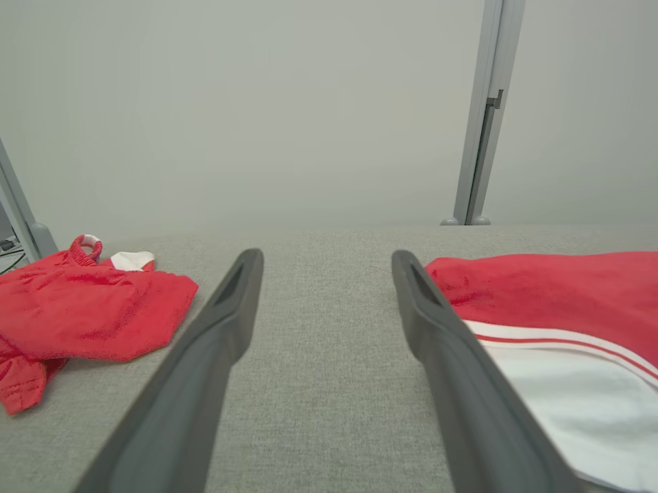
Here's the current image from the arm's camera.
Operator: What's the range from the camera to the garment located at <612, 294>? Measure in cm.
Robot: 21.5
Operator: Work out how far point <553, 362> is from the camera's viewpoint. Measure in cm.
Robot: 19.2
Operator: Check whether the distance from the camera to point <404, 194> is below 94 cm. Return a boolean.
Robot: True
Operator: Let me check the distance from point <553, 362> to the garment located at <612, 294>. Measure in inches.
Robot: 2.8
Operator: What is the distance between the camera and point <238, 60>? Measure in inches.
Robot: 23.5
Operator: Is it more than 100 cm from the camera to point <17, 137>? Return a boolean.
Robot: False
